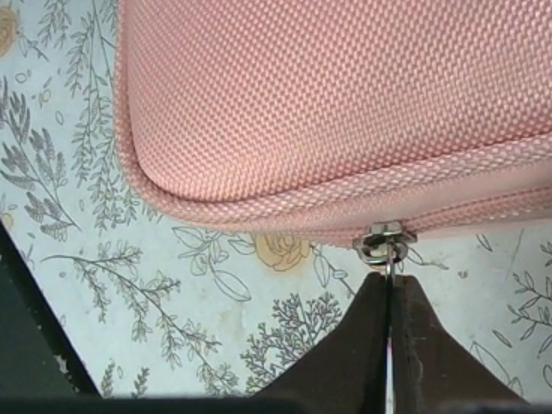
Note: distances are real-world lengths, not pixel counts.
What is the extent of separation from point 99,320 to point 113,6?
0.145 metres

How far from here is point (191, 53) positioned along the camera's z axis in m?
0.147

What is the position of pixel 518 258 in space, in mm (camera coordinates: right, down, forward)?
(78, 17, 199)

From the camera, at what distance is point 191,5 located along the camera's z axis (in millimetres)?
148

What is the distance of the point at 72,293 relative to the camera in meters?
0.318

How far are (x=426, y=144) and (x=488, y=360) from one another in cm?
11.1

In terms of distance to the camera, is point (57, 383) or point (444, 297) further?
point (57, 383)

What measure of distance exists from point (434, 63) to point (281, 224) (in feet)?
0.150

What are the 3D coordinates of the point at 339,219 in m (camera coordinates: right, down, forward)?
(0.013, 0.003, 0.132)

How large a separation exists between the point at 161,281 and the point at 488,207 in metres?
0.189

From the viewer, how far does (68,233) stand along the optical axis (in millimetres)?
324

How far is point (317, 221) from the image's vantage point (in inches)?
5.27

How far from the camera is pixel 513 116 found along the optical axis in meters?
0.110

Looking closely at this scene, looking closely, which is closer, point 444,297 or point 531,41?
point 531,41

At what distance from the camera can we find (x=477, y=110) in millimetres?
112

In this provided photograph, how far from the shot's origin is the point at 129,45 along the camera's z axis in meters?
0.161

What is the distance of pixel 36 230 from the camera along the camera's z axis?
0.337m

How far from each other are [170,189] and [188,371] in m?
0.144

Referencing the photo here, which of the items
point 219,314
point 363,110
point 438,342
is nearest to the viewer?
point 438,342

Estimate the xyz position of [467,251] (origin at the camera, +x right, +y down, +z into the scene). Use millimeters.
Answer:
(64, 15, 209)

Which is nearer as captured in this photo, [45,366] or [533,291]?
[533,291]

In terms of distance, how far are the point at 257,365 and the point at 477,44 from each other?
17.3cm

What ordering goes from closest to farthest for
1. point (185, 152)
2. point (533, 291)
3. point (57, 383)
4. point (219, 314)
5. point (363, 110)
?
point (363, 110) < point (185, 152) < point (533, 291) < point (219, 314) < point (57, 383)
